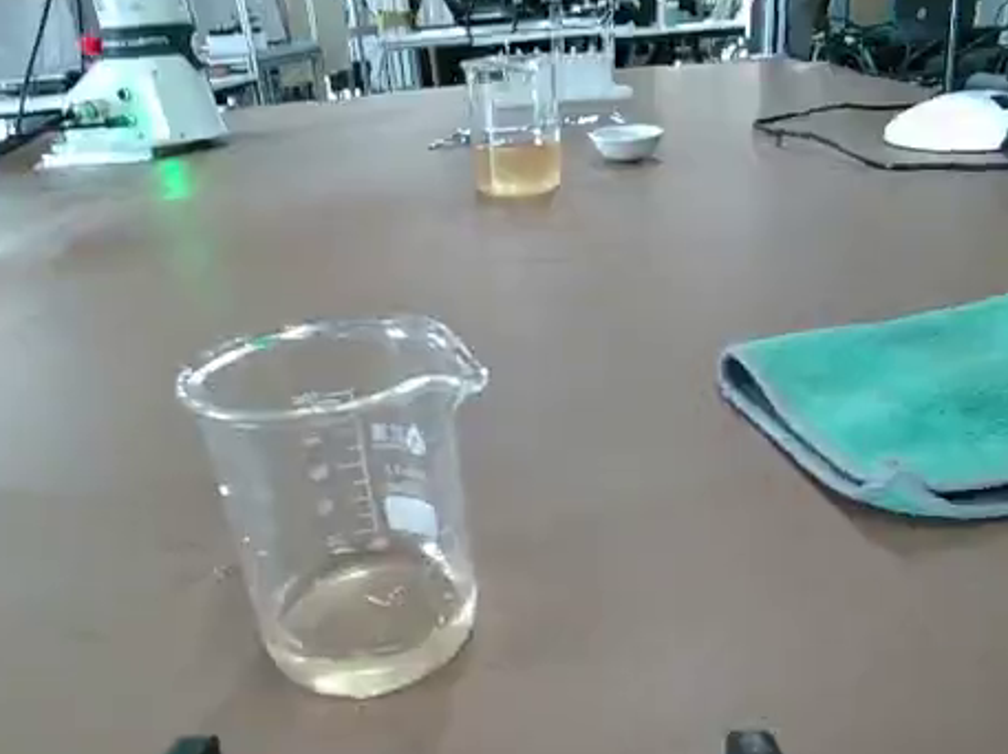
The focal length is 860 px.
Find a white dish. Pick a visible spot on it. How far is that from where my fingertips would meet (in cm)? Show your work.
Where the fingertips would meet: at (483, 737), depth ~ 15.6 cm
White dish: at (631, 142), depth ~ 75.7 cm
Ahead = object depth - fingertip depth = 75.7 - 15.6 = 60.1 cm
Right of the fingertips ~ 9.9 cm
Down from the fingertips ~ -31.7 cm
Distance = sqrt(ahead**2 + right**2 + down**2) = sqrt(60.1**2 + 9.9**2 + (-31.7)**2) = 68.7 cm
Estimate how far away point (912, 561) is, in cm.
22.1
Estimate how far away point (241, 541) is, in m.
0.19
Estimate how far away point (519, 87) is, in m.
0.65
